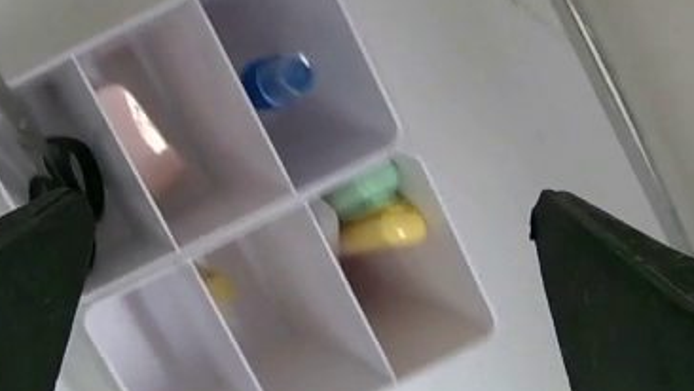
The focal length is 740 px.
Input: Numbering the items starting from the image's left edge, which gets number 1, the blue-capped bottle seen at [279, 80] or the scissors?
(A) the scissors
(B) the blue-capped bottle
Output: A
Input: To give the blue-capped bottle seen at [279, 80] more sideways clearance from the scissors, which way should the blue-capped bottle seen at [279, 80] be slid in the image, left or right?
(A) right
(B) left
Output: A
